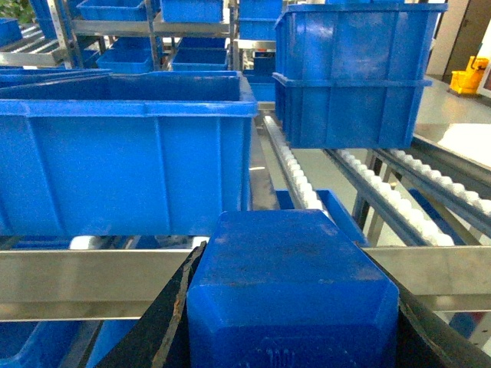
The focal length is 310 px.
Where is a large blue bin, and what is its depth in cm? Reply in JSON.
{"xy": [324, 114], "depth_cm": 78.3}
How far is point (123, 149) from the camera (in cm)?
35.0
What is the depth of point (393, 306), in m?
0.070
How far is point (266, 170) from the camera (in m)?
0.577
